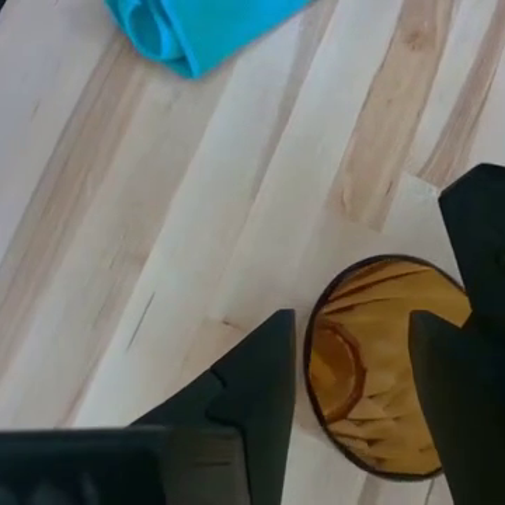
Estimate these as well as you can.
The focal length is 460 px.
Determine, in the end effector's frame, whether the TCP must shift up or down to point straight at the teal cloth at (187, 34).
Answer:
up
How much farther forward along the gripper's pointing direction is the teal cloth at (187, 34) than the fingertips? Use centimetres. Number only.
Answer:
22.0
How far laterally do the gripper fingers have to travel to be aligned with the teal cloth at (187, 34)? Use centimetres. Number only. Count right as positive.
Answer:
-9.5
